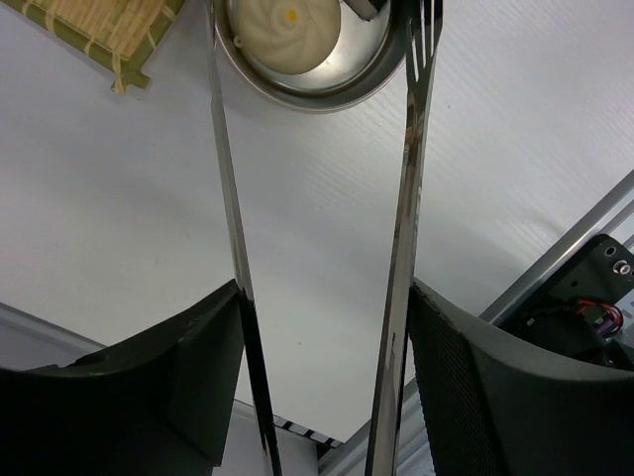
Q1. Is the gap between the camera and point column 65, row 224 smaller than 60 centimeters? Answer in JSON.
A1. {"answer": true}

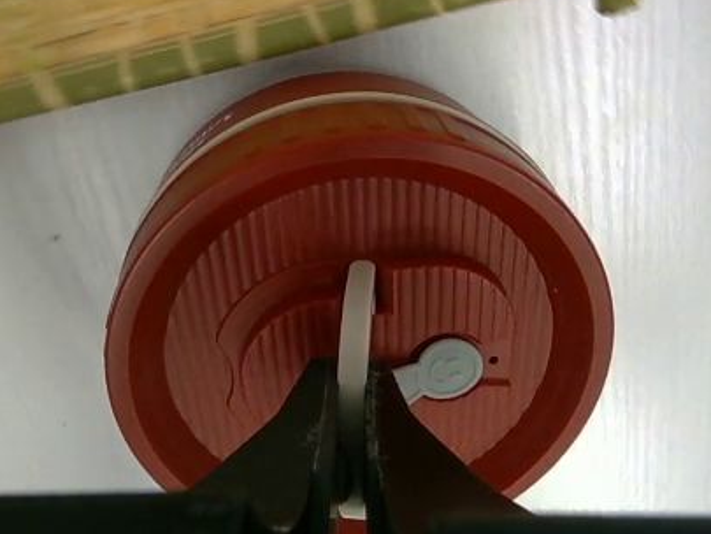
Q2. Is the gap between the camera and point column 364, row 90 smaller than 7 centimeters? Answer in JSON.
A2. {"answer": false}

